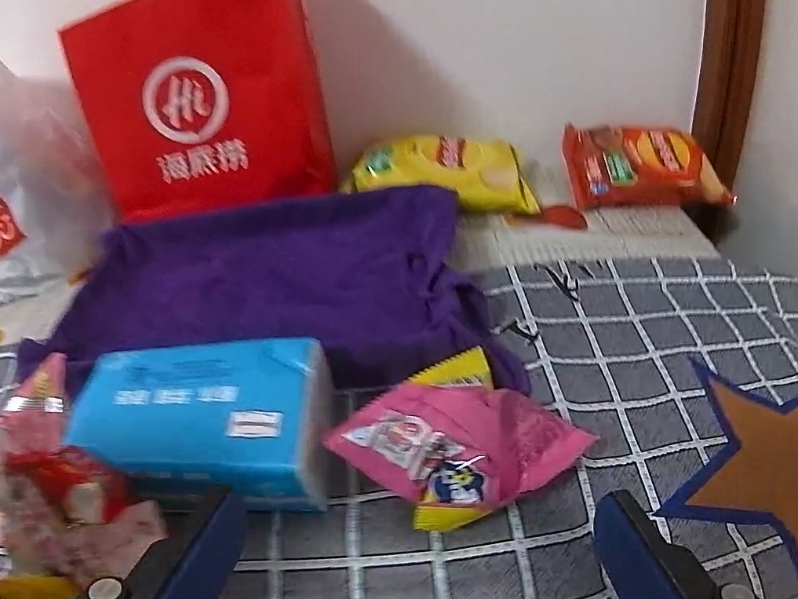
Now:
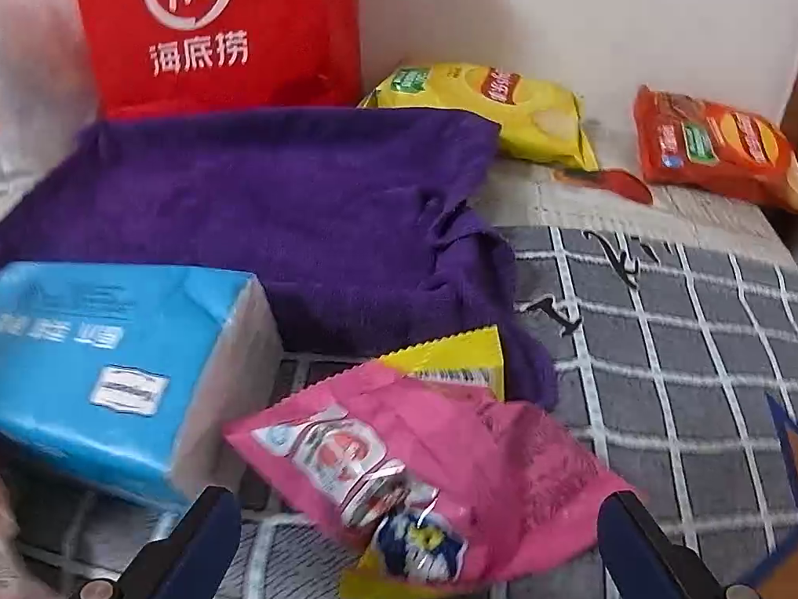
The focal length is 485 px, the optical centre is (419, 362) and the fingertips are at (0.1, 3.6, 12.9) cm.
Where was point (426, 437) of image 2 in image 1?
[453, 416]
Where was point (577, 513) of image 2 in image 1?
[553, 454]
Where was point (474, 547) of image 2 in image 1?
[492, 479]
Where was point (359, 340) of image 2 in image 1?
[389, 372]
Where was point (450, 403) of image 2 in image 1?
[462, 395]
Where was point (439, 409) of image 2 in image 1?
[457, 400]
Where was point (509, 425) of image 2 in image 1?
[498, 402]
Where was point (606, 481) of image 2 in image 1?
[571, 432]
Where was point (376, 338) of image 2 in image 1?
[401, 369]
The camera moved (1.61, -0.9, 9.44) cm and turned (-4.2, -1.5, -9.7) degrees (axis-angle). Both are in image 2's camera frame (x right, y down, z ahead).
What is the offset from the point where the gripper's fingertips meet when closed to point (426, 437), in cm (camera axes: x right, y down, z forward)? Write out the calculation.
In image 1: (453, 416)
Lens distortion: small
Without the rotation = (453, 416) rotated by (4.2, 1.5, 9.7) degrees = (459, 386)
Disparity in y = 386 - 437 = -51 px
Pixels from centre = 386 - 362 = 24 px
Depth = (focal length × move down - pixels from centre × move ahead) / disparity = (485 × (-0.9) - 24 × 9.44) / (-51) = (-436.5 - 226.56) / (-51) = -663.06 / (-51) = 13.0 cm
Right of the camera = (x - centre x) × depth / focal length = (426 - 419) × 13.0 / 485 = 0.2 cm
Down from the camera = (y - centre y) × depth / focal length = (437 - 362) × 13.0 / 485 = 2.0 cm
From the fingertips = (right, down, depth) - fingertips = (0.2, 2.0, 13.0) - (0.1, 3.6, 12.9) = (0.1, -1.6, 0.1) cm
Between the fingers? maybe
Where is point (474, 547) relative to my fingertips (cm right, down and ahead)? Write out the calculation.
In image 1: (492, 479)
Lens distortion: small
Without the rotation = (492, 479) rotated by (4.2, 1.5, 9.7) degrees = (486, 454)
Disparity in y = 454 - 547 = -93 px
Pixels from centre = 454 - 362 = 92 px
Depth = (focal length × move down - pixels from centre × move ahead) / disparity = (485 × (-0.9) - 92 × 9.44) / (-93) = (-436.5 - 868.48) / (-93) = -1304.98 / (-93) = 14.0 cm
Right of the camera ≈ 1.7 cm
Down from the camera ≈ 5.6 cm
From the fingertips = (right, down, depth) - fingertips = (1.7, 5.6, 14.0) - (0.1, 3.6, 12.9) = (1.6, 2.0, 1.1) cm
Between the fingers? no
